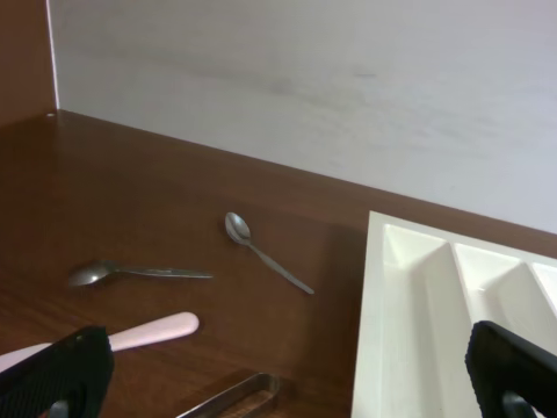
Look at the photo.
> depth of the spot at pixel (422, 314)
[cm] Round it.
37 cm
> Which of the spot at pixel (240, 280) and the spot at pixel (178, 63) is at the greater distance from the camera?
The spot at pixel (178, 63)
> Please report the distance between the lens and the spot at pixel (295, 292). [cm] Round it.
37 cm
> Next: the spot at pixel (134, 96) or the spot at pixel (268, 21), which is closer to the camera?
The spot at pixel (268, 21)
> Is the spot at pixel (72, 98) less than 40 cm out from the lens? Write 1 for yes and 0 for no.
0
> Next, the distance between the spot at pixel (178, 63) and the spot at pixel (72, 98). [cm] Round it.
24 cm
